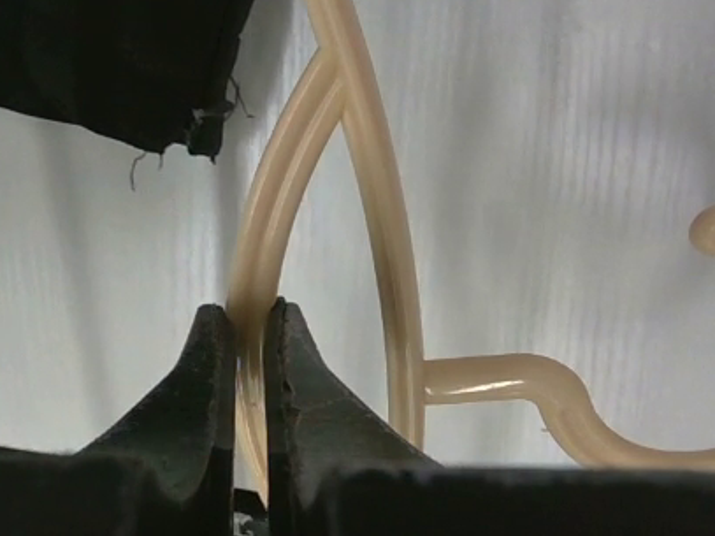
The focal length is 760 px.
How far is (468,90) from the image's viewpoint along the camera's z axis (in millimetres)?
213

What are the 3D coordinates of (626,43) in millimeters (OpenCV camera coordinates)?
(69, -58, 203)

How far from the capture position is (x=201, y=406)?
0.300 ft

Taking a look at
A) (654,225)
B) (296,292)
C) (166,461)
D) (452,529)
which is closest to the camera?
(452,529)

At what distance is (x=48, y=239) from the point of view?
0.250m

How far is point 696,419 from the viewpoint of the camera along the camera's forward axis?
0.772 ft

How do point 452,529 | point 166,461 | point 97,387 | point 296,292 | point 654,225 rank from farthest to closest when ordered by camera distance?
point 97,387, point 296,292, point 654,225, point 166,461, point 452,529

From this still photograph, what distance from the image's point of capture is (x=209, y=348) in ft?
0.374

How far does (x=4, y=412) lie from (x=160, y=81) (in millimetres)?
150

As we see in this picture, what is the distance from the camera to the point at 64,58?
0.221 m

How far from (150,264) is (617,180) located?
144 mm

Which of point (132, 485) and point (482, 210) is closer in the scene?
point (132, 485)

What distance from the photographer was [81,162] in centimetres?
23.8

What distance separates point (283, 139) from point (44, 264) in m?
0.167

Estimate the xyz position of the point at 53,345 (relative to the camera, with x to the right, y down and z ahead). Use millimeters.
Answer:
(-110, 28, 264)

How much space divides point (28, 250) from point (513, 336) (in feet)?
0.535

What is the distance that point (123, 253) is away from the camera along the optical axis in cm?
24.7

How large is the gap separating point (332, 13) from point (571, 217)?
128 millimetres

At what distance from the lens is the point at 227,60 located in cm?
20.6

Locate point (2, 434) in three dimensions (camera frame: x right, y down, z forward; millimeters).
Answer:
(-138, 65, 282)

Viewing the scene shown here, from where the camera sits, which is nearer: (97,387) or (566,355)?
(566,355)

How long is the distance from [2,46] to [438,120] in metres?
0.137
